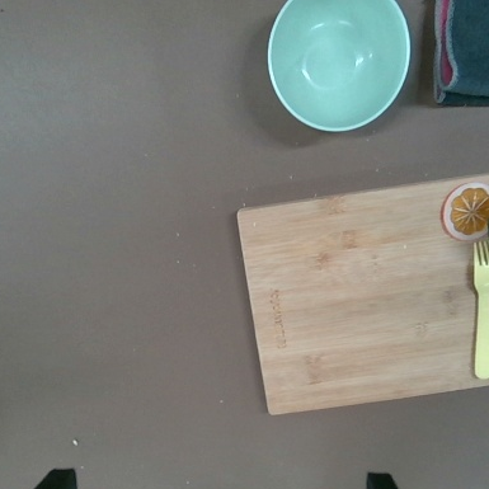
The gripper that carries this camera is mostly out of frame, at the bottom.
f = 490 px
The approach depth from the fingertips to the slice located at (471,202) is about 34 centimeters.
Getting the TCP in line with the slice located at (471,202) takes 23 centimeters to the right and 12 centimeters up.
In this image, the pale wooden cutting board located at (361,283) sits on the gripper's right.
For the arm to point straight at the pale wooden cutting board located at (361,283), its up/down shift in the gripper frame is 4 centimeters up.
